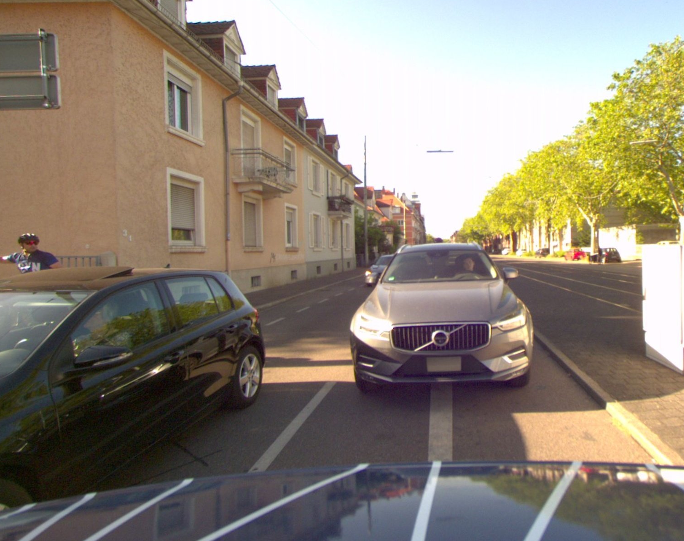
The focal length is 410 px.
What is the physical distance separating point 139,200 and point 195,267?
278 cm

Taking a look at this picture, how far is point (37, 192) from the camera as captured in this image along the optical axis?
11.0 metres

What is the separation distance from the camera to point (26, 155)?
1101 cm

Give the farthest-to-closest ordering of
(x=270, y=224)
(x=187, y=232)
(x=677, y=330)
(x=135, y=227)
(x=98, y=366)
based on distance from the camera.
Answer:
(x=270, y=224) > (x=187, y=232) > (x=135, y=227) > (x=677, y=330) > (x=98, y=366)

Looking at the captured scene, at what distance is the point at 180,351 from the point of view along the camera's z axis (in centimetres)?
371

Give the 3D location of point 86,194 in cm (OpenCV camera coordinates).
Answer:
(-542, -171, 1073)

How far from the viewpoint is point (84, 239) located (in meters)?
10.8

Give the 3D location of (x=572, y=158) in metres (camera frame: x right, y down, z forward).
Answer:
(24.54, -11.90, 39.41)

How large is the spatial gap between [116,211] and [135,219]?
1.81 feet

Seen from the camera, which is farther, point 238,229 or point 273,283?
point 273,283

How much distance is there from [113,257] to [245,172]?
24.1 ft

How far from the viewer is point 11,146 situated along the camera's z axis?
36.3 feet

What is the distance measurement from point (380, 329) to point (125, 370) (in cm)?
200

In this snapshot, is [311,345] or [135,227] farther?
[135,227]

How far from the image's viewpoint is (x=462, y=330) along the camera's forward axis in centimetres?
367

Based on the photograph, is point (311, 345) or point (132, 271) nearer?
point (311, 345)

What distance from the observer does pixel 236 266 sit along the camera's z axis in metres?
15.9

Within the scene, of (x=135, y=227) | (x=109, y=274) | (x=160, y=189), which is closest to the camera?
(x=109, y=274)

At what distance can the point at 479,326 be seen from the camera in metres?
3.71

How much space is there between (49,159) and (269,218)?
8558mm

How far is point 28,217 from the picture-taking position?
36.3ft

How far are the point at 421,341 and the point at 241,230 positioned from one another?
13.4m

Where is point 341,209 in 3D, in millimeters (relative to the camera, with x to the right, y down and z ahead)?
(259, -3979, 27512)
